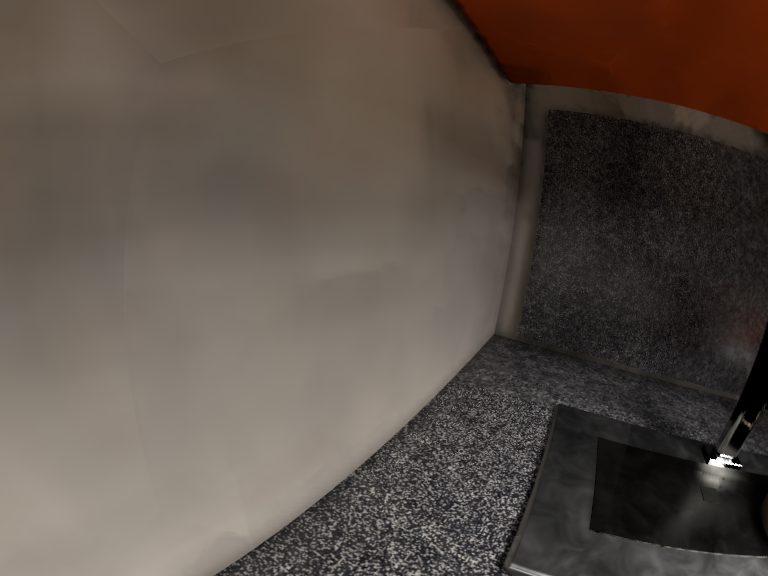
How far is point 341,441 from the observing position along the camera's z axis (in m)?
0.393

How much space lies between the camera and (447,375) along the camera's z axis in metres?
0.704

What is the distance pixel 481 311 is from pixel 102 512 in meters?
0.829

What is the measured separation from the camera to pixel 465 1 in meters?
0.342

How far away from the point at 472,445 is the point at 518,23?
27.61 inches

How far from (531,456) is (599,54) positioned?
2.317 ft

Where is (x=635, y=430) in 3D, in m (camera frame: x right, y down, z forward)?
(0.524, 0.297, 0.506)

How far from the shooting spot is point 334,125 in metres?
0.264

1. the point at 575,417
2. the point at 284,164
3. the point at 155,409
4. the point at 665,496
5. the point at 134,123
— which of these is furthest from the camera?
the point at 575,417

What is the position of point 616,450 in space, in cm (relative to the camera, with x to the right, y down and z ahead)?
(42.7, 29.8, 45.2)

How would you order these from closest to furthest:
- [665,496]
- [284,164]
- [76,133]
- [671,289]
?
[76,133] → [284,164] → [665,496] → [671,289]

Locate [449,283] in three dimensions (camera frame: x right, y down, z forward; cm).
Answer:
(11.6, -0.8, 57.8)

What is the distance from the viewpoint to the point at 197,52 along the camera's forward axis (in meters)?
0.146

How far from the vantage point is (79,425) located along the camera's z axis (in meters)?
0.130

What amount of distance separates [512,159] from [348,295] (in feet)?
2.289

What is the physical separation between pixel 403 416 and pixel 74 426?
495 millimetres

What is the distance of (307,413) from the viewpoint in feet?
1.061

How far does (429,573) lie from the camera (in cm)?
27.8

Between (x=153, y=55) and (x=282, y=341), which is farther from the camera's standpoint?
(x=282, y=341)

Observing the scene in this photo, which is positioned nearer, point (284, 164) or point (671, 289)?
point (284, 164)

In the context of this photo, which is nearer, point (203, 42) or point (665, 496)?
point (203, 42)

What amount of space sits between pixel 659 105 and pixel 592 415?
868mm

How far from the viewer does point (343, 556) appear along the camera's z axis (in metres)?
0.295
